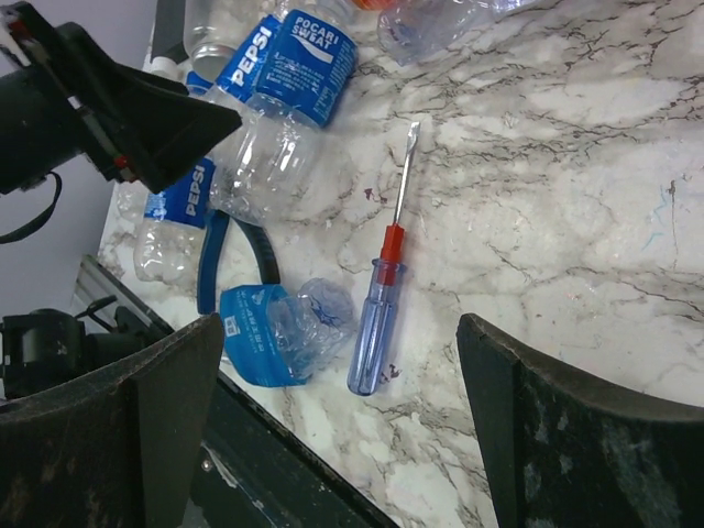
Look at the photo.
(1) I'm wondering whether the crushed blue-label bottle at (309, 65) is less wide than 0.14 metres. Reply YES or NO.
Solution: YES.
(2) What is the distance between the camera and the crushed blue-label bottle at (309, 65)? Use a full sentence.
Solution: Measured from the camera, the crushed blue-label bottle at (309, 65) is 0.330 metres away.
